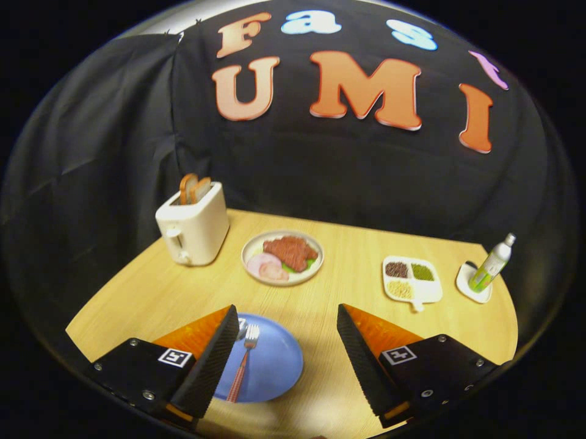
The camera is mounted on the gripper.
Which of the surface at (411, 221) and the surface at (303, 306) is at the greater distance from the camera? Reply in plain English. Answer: The surface at (411, 221) is farther.
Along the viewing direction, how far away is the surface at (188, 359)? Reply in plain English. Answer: It's about 5.9 centimeters away.
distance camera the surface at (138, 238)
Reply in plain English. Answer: The surface at (138, 238) sits about 81.2 centimeters away.
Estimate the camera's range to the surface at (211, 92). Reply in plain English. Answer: About 60.6 centimeters from the camera.
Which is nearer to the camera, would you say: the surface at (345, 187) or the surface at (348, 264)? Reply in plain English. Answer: The surface at (348, 264) is in front.
